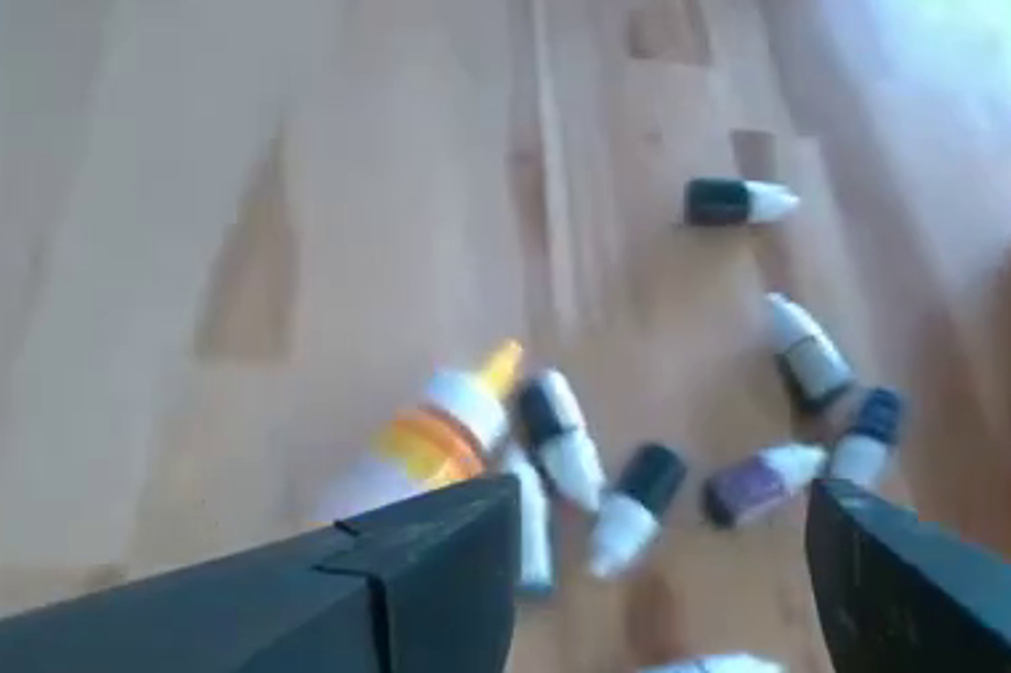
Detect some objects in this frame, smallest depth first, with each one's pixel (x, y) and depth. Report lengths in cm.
small paint bottle: [461, 418]; 26.2 cm
small paint bottle: [626, 525]; 27.5 cm
small paint bottle: [552, 421]; 28.7 cm
small paint bottle: [743, 493]; 29.0 cm
small paint bottle: [860, 458]; 30.6 cm
small paint bottle: [812, 368]; 32.2 cm
small paint bottle: [706, 200]; 35.7 cm

